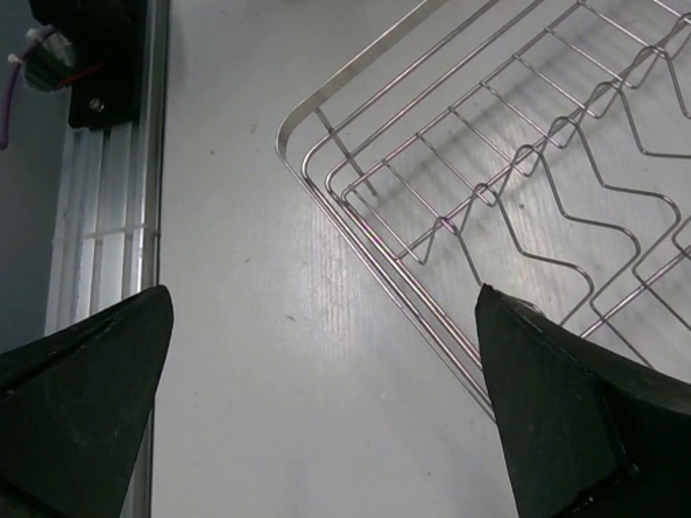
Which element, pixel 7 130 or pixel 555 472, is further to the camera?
pixel 7 130

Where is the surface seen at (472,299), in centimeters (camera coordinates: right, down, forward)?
(8.4, 2.6, 35.9)

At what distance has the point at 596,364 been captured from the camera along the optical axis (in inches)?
3.58

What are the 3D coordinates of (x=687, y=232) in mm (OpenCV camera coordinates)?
(215, -17, 335)

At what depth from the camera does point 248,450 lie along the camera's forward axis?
0.373m

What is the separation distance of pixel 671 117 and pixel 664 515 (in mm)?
364

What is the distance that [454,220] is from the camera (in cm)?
37.7

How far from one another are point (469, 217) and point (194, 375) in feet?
0.757

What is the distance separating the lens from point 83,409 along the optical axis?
101mm

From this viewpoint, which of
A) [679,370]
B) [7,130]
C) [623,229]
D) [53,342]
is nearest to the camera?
[53,342]

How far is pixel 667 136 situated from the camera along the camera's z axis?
353 millimetres

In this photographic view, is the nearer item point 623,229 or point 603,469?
point 603,469

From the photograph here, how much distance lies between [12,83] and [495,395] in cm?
59.1

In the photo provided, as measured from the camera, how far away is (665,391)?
7.9 centimetres

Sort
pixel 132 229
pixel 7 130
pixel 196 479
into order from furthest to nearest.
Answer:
pixel 7 130 → pixel 132 229 → pixel 196 479

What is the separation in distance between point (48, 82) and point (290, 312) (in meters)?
0.351

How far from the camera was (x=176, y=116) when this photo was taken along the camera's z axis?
47.2 centimetres

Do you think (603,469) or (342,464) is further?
(342,464)

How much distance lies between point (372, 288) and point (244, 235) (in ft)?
0.370

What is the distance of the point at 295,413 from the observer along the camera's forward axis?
0.371m

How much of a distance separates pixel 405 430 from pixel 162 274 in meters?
0.224

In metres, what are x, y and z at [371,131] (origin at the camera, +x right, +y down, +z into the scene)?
(0.020, -0.099, 0.414)

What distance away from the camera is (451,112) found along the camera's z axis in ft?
1.312
